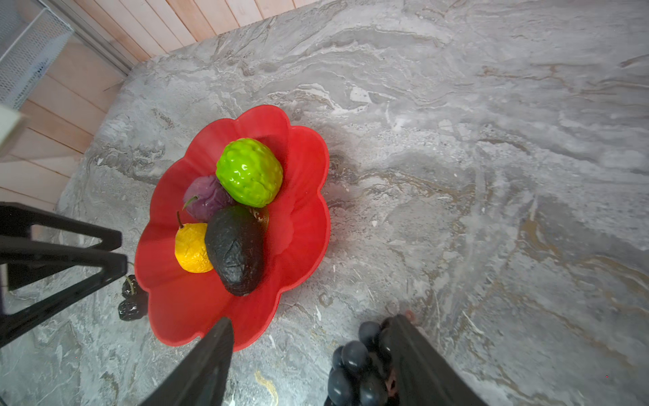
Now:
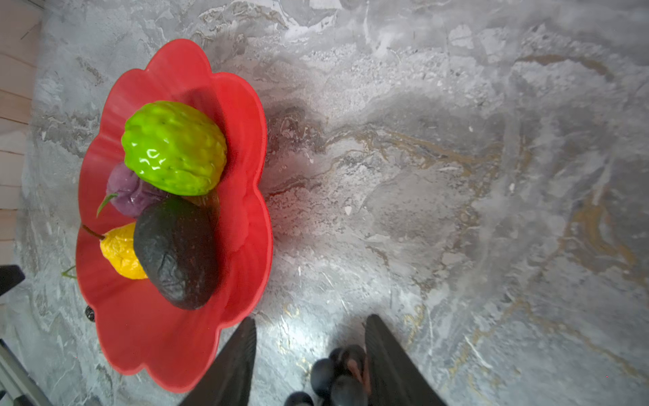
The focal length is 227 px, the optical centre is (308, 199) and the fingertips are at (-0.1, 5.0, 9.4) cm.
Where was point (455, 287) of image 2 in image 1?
[453, 275]
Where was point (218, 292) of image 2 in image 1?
[262, 284]
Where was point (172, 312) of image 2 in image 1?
[222, 296]
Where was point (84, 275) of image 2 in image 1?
[140, 265]
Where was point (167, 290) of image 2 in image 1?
[229, 271]
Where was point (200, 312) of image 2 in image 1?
[247, 297]
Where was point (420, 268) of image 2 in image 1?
[428, 263]
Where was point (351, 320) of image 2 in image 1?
[376, 305]
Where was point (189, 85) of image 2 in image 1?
[263, 133]
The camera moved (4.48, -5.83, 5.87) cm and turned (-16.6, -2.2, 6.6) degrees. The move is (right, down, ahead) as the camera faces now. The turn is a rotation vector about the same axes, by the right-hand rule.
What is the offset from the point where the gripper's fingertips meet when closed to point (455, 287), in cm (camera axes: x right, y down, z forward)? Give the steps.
Same point in image 1: (453, 275)
Lens distortion: small
With the camera's turn undone = (453, 275) rotated by (16.6, 2.2, -6.6) degrees = (463, 191)
Parallax in y = 191 - 287 = -96 px
Pixels from centre = 191 - 199 = -8 px
Depth = (focal length * move down - pixels from centre * move ahead) / parallax = (227 * (-5.83) - (-8) * 5.87) / (-96) = (-1323.41 - (-46.96)) / (-96) = -1276.45 / (-96) = 13.3 cm
Right of the camera: about 8.7 cm
Down from the camera: about 4.8 cm
From the fingertips = (right, down, depth) - fingertips = (8.7, 4.8, 13.3) - (-0.1, 5.0, 9.4) = (8.8, -0.2, 3.9) cm
Between the fingers? no
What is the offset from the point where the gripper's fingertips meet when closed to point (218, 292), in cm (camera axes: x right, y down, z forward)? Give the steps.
Same point in image 1: (262, 284)
Lens distortion: small
With the camera's turn undone = (262, 284) rotated by (16.6, 2.2, -6.6) degrees = (279, 218)
Parallax in y = 218 - 292 = -74 px
Pixels from centre = 218 - 199 = 19 px
Depth = (focal length * move down - pixels from centre * move ahead) / parallax = (227 * (-5.83) - 19 * 5.87) / (-74) = (-1323.41 - 111.53) / (-74) = -1434.94 / (-74) = 19.4 cm
Right of the camera: about -7.7 cm
Down from the camera: about 7.4 cm
From the fingertips = (right, down, depth) - fingertips = (-7.7, 7.4, 19.4) - (-0.1, 5.0, 9.4) = (-7.6, 2.4, 10.0) cm
Between the fingers? no
